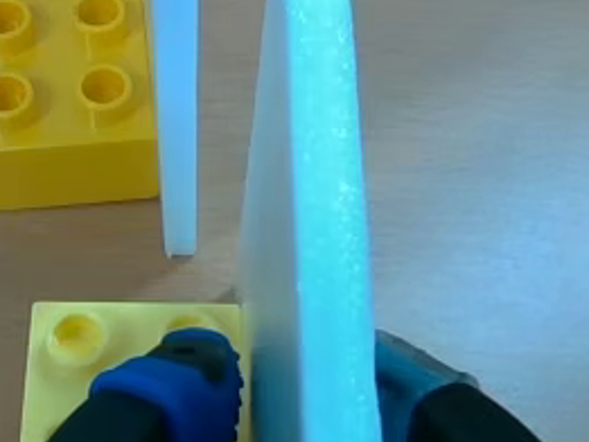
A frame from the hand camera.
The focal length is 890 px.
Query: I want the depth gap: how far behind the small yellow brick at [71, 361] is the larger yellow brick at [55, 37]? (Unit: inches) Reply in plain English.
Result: It's 0.9 in farther away.
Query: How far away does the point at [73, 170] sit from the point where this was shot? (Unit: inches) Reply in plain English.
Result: The point at [73, 170] sits about 5.8 in away.
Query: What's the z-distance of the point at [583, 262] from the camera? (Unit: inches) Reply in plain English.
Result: Looks like 6.5 in.
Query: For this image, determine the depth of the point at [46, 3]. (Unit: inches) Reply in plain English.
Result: I'd say 6.1 in.
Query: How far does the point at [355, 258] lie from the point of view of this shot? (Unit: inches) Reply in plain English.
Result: Its depth is about 3.9 in.
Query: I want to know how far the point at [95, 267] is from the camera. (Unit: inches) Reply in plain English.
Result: I'd say 6.0 in.
